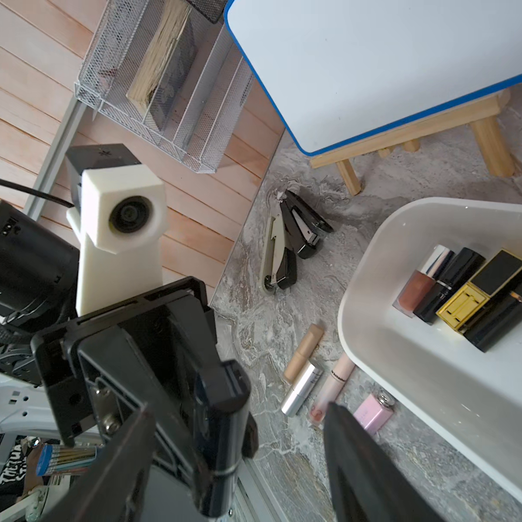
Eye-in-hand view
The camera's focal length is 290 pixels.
After rotating the image 180 degrees, would the small wooden easel at column 490, row 140 be shown lower than the black stapler at column 307, row 226?
yes
Suppose the wrist-camera picture is spun 180 degrees. Of the small wooden easel at column 490, row 140 or the black stapler at column 307, row 226, which ends up closer to the image's bottom?
the small wooden easel
In the horizontal range covered by the black stapler at column 307, row 226 and the small wooden easel at column 490, row 140, is the small wooden easel at column 490, row 140 at the left or right end?
right
From the camera's view, a person staring at the black stapler at column 307, row 226 hears 'look at the small wooden easel at column 490, row 140'. Which way do they turn, right or left?
right
Towing the black stapler at column 307, row 226 and the small wooden easel at column 490, row 140 away from the lens together, is the black stapler at column 307, row 226 the trailing one?
no
